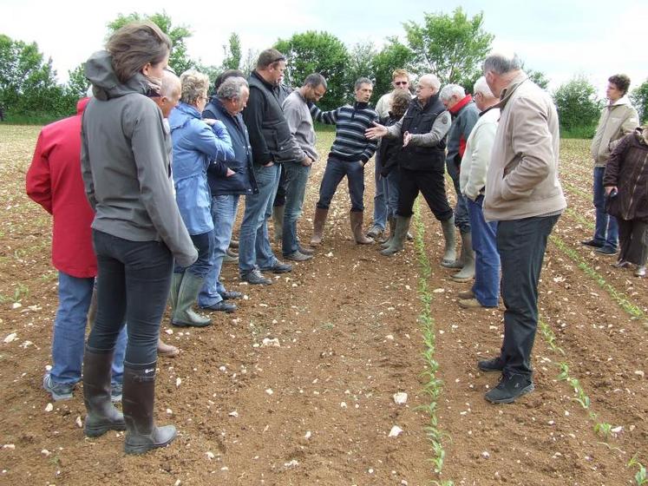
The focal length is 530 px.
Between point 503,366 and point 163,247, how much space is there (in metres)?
2.83

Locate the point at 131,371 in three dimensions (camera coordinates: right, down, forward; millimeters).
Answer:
(-1084, 720, 3004)

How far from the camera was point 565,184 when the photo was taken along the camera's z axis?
1455cm

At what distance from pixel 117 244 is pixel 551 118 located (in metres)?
2.96

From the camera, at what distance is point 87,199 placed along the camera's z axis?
10.8 feet

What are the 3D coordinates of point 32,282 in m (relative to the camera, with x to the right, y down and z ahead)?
(-3.17, 0.43, 5.81)

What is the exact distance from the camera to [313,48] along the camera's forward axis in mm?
55281

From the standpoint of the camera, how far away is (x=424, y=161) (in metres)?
6.62

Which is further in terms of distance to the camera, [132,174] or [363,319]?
[363,319]

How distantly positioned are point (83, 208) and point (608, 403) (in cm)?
390

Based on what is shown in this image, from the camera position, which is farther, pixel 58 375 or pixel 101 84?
pixel 58 375

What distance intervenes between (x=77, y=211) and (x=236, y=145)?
2.06 metres

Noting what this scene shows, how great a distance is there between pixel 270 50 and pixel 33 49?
2278 inches

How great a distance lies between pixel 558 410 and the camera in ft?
12.3

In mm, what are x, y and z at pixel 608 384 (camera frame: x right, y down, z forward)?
(2220, 1100, 4164)

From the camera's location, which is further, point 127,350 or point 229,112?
point 229,112

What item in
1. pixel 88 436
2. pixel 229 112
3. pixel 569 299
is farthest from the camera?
pixel 569 299

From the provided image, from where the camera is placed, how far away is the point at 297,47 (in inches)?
2211

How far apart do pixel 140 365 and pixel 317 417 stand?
1.29 metres

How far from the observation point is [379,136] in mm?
6898

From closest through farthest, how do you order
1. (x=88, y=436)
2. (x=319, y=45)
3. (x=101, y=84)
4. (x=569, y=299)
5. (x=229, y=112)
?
1. (x=101, y=84)
2. (x=88, y=436)
3. (x=229, y=112)
4. (x=569, y=299)
5. (x=319, y=45)

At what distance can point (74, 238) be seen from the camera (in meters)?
3.43

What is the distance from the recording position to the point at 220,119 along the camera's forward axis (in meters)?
5.09
